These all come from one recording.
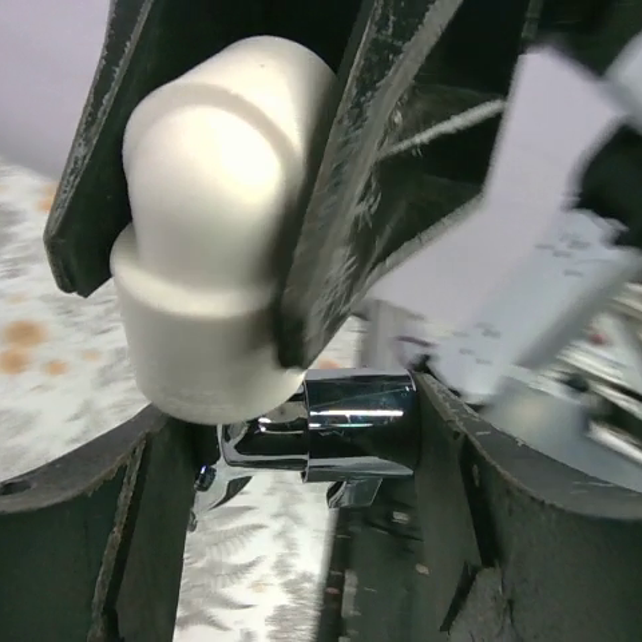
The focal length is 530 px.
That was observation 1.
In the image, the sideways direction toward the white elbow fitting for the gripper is left.
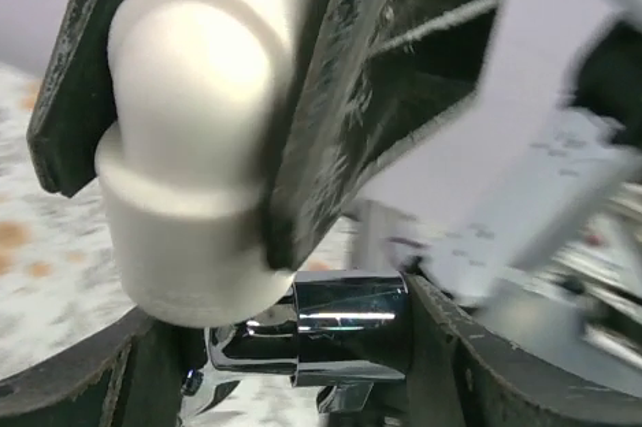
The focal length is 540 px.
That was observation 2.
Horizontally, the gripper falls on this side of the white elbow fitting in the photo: right
